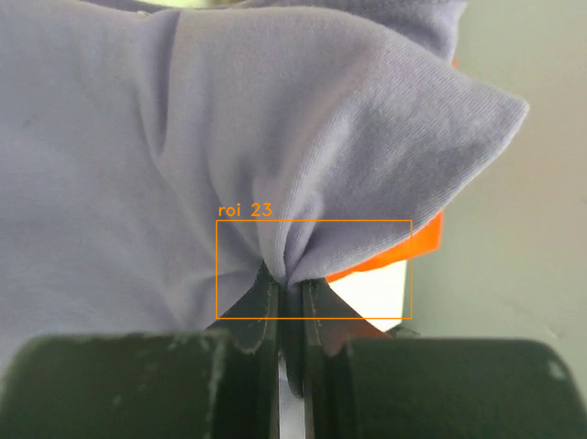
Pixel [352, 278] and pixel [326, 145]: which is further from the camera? Pixel [352, 278].
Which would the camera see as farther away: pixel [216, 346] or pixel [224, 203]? Pixel [224, 203].
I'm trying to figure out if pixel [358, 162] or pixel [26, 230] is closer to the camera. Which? Pixel [358, 162].
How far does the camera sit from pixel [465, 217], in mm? Roughly 458 millimetres.
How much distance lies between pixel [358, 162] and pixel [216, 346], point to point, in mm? Roughly 81 millimetres.
